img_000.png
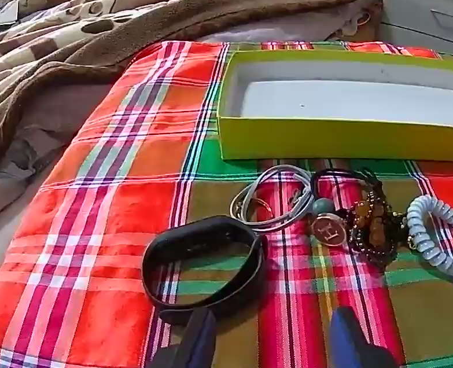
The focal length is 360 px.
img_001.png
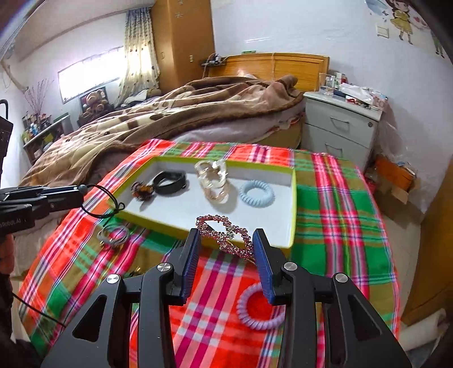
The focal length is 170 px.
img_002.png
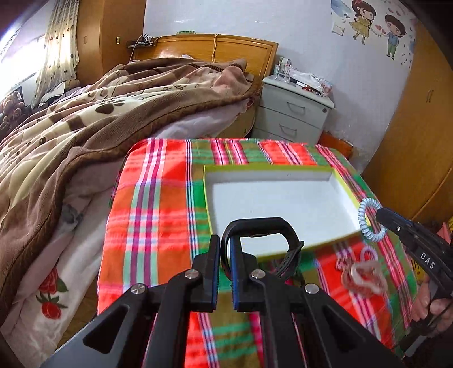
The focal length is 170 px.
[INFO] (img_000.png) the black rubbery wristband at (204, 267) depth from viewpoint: 19cm
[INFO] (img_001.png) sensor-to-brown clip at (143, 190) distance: 27cm
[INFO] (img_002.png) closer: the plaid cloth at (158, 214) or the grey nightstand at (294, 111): the plaid cloth
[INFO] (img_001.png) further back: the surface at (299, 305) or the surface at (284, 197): the surface at (284, 197)
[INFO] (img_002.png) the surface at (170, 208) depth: 24cm
